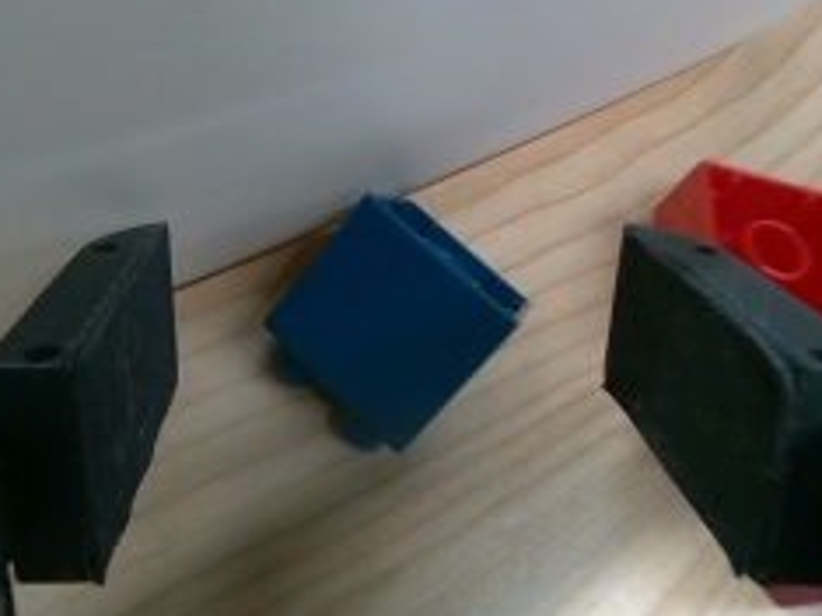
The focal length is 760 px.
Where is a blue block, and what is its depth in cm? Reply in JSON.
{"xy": [393, 323], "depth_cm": 12.0}
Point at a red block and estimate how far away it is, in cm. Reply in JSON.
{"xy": [778, 243], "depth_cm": 14.8}
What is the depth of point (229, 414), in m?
0.132
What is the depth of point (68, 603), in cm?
11.3
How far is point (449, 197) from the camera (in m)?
0.163
